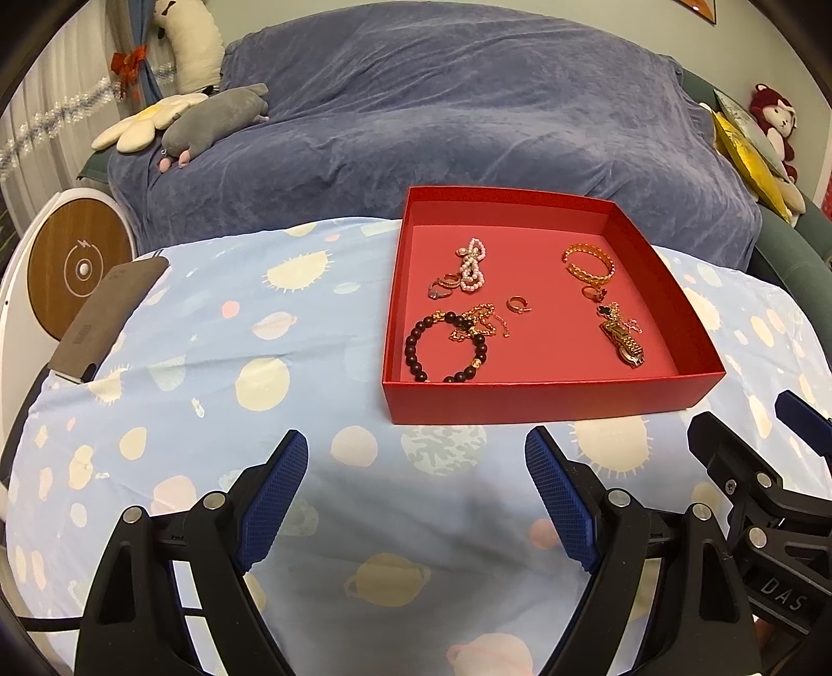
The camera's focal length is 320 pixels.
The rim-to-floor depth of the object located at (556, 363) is 46 mm.
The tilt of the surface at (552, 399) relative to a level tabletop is 90 degrees.
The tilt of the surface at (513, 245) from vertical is 88 degrees.
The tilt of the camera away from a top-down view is 40 degrees.
